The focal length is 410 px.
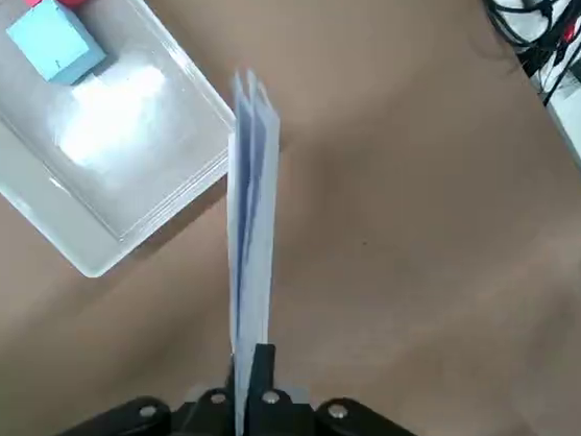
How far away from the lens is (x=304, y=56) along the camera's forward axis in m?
0.51

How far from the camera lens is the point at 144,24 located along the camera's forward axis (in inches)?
19.00

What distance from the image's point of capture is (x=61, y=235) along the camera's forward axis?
444 millimetres

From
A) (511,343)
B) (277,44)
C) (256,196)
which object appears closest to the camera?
(256,196)

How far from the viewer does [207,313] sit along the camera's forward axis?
573mm

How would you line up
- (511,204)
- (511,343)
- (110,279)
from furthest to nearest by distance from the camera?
1. (511,343)
2. (511,204)
3. (110,279)

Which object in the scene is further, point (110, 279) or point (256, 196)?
point (110, 279)

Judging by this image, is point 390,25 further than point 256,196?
Yes

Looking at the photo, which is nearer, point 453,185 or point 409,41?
point 409,41

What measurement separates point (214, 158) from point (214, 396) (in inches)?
17.51

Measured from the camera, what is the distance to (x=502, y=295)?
0.61 meters

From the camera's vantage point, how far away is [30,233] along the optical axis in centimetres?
52.3

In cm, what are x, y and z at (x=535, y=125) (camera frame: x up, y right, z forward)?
(12.5, 33.3, 56.1)

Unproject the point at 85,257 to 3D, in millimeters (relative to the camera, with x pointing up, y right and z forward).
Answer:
(-45, -235, 452)

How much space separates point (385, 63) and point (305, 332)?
386 millimetres

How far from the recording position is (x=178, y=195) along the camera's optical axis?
0.53 m

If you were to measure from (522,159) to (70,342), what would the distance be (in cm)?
68.8

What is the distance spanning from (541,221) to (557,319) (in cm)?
16.7

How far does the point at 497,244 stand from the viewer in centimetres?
59.4

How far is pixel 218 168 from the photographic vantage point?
488 millimetres

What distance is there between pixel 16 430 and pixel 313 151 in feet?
1.99

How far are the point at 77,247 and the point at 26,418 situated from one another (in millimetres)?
335

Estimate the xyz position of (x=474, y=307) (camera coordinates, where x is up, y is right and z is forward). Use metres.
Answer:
(-0.135, 0.277, 0.613)
